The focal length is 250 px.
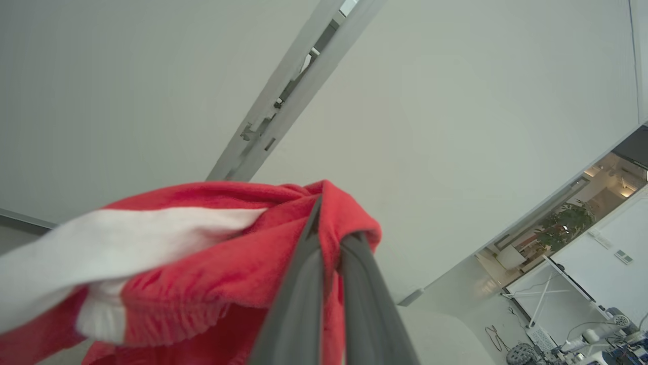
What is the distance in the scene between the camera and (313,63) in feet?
1.504

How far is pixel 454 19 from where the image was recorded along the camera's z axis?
0.456 metres

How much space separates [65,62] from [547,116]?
104.8 centimetres

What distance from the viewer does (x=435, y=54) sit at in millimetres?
490

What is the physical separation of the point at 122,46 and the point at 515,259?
4434 millimetres

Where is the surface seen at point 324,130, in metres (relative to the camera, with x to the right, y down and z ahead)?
(0.002, -0.113, 0.543)

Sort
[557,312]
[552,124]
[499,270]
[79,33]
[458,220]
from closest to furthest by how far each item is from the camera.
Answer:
[79,33] → [552,124] → [458,220] → [557,312] → [499,270]

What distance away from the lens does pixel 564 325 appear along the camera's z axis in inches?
96.60

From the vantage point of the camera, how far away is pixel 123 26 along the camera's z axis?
1.161 ft

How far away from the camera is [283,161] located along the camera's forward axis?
57.0 centimetres

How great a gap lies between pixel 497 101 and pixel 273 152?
54.8cm

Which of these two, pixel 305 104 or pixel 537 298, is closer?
pixel 305 104

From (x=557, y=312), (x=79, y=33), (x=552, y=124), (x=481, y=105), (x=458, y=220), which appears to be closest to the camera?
(x=79, y=33)

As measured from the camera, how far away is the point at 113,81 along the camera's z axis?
15.51 inches

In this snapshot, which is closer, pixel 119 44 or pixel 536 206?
pixel 119 44

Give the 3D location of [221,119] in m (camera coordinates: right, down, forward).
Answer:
(-0.197, -0.121, 0.479)

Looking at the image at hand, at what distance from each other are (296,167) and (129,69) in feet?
1.150

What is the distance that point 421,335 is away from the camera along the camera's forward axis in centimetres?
55.5

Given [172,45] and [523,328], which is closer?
[172,45]

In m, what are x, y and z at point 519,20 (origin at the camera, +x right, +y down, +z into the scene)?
(0.392, -0.324, 0.478)

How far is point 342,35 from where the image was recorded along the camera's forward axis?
0.438 metres

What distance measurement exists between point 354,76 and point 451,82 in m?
0.223

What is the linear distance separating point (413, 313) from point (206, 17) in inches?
29.55
